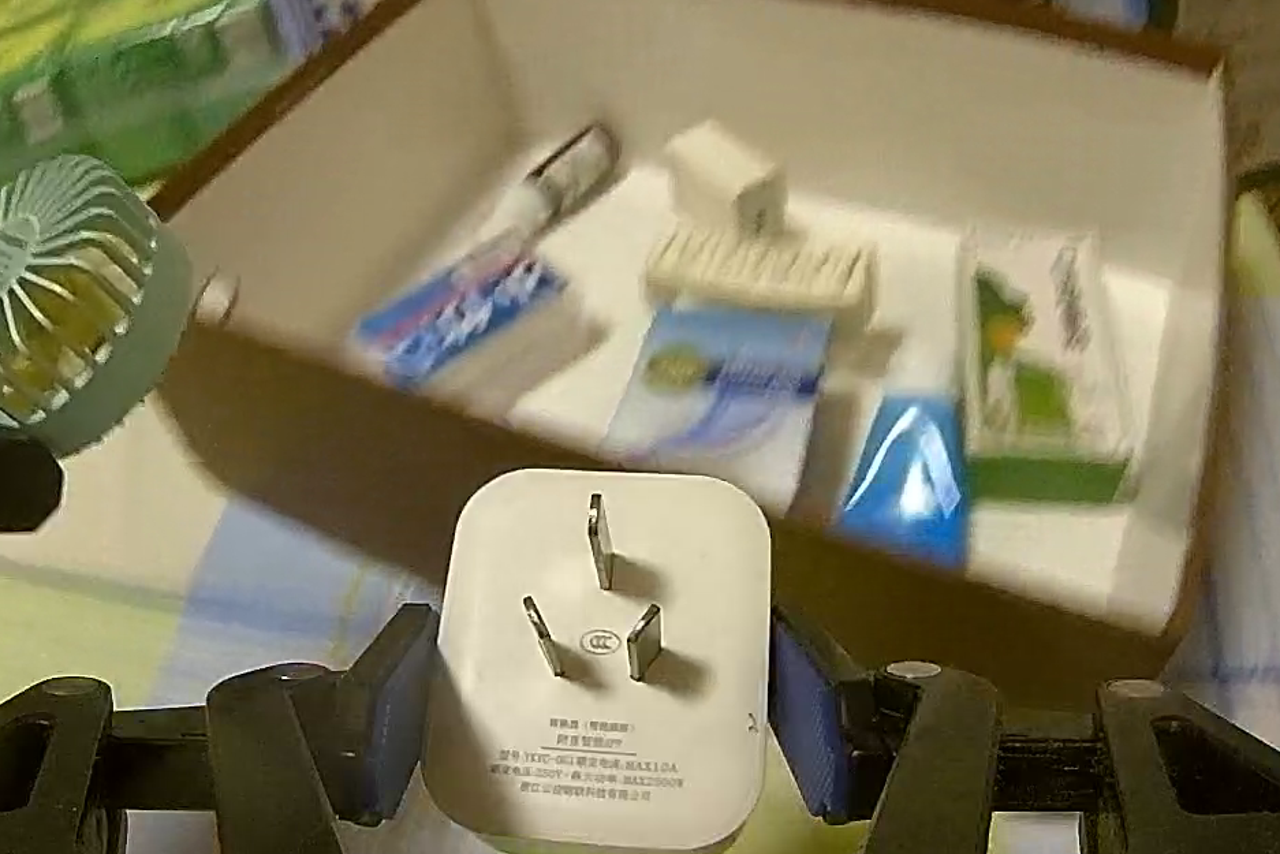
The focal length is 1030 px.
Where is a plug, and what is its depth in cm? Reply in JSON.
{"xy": [600, 696], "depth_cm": 12.4}
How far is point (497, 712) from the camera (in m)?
0.124
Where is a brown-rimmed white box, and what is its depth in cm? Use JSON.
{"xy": [918, 115], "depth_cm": 39.8}
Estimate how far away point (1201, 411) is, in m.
0.229
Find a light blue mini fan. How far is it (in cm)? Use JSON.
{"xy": [53, 313], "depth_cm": 18.0}
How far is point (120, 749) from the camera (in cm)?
8.2
